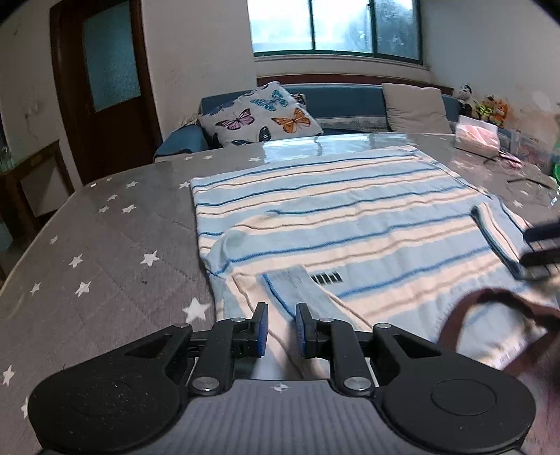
<question>Camera distance of the point near x=454, y=323? A rough figure will do. Answer in a sentence.</question>
<answer>The point near x=454, y=323 has a depth from the camera of 15 cm.</answer>
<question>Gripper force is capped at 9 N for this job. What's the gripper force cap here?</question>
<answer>The cap is 9 N.</answer>
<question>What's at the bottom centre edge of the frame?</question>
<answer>It's a black gripper with two upright fingers.</answer>
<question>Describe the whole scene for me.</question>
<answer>A striped garment is spread over a grey surface printed with white stars, with black gripper parts in the foreground. Behind it are a dark blue seat with patterned cushions, a window and a dark door.</answer>
<question>how far behind the point near x=298, y=291, depth-wise, is the grey starred table near x=105, y=252? A rough figure will do. Answer in a sentence.</question>
<answer>Along the optical axis, the grey starred table near x=105, y=252 is offset behind the point near x=298, y=291 by 8 cm.</answer>
<question>Quick check: how far is the spot at x=410, y=182 from the point near x=454, y=323? A rough figure will do. Answer in a sentence.</question>
<answer>As the crow flies, the spot at x=410, y=182 to the point near x=454, y=323 is 26 cm.</answer>
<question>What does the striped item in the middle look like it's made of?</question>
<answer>soft woven or knit fabric</answer>
